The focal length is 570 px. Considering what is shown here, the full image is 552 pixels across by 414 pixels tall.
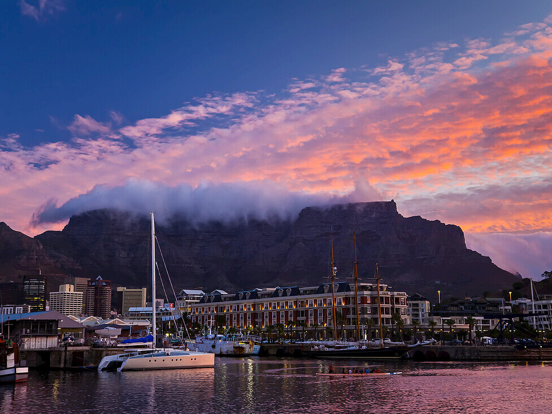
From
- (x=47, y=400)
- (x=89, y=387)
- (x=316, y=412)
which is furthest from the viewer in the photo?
(x=89, y=387)

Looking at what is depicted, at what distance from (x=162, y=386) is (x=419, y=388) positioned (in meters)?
33.2

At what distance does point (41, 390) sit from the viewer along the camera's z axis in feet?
233

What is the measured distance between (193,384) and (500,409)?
130 ft

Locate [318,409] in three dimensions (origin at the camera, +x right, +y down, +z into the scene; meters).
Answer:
(4.13, 19.42, 54.39)

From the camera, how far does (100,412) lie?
53.7 meters

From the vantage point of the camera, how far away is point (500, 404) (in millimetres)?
57514

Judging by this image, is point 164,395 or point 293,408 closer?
point 293,408

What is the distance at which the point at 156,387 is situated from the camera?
74.0 m

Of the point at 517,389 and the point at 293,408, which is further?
the point at 517,389

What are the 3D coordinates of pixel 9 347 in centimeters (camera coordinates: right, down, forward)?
(-3601, 1895, 7748)

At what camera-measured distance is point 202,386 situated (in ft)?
244

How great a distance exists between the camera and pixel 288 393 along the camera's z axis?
6679cm

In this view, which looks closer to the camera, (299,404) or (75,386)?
(299,404)

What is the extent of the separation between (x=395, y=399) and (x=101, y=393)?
34.5 meters

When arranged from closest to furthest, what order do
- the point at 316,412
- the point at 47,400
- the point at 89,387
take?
1. the point at 316,412
2. the point at 47,400
3. the point at 89,387

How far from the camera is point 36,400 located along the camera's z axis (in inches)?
2437

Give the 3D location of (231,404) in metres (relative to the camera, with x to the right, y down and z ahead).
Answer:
(-4.55, 20.40, 58.80)

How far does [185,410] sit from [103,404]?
32.9 feet

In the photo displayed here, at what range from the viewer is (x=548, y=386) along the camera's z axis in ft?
240

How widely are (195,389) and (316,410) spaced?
22.4 m

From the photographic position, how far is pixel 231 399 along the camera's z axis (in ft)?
206

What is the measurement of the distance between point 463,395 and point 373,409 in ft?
50.2
